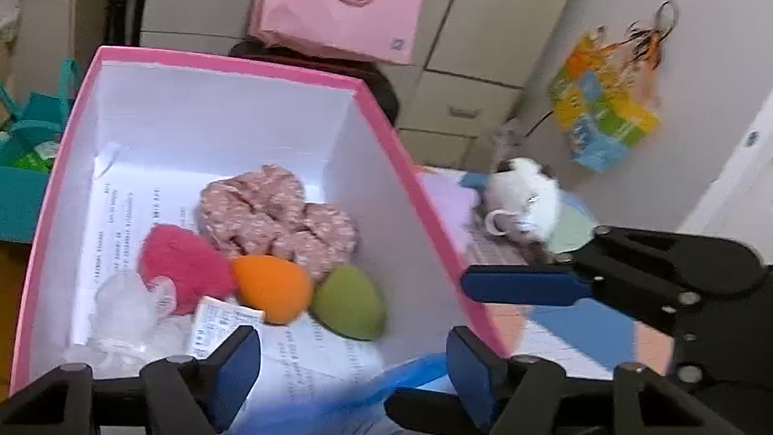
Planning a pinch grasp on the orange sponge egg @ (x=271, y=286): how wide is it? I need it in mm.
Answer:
38
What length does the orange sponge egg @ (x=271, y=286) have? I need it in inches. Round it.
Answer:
2
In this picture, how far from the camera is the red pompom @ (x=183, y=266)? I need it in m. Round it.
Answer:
0.28
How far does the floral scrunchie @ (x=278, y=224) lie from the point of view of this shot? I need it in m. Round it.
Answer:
0.34
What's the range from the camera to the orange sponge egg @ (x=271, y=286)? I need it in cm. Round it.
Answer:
30
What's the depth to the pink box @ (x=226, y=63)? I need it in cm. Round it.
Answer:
33
